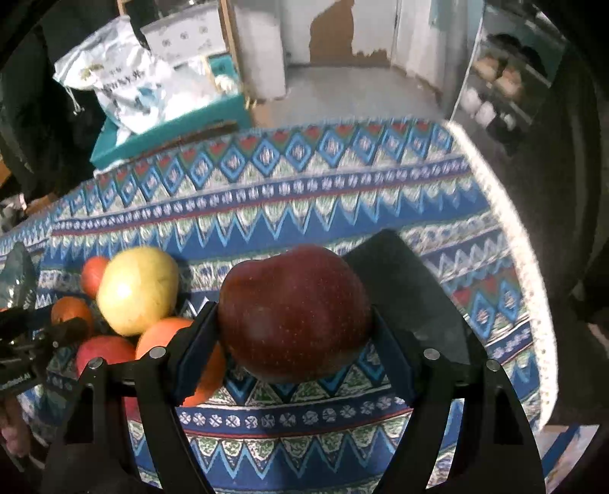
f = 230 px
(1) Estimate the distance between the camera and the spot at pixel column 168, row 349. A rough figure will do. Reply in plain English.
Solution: Approximately 7 cm.
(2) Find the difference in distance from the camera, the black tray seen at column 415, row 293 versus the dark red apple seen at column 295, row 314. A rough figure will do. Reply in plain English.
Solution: That's about 8 cm.
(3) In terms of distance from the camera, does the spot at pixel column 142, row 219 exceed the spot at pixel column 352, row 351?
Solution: yes
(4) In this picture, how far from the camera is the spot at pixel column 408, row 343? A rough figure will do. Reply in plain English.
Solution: Looks like 8 cm.
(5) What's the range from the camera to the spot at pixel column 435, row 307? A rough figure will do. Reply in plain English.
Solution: That's 16 cm.
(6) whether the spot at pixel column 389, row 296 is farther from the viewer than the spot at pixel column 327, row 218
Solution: no
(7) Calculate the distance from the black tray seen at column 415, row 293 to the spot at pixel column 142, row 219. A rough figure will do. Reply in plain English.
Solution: 28 cm or so.
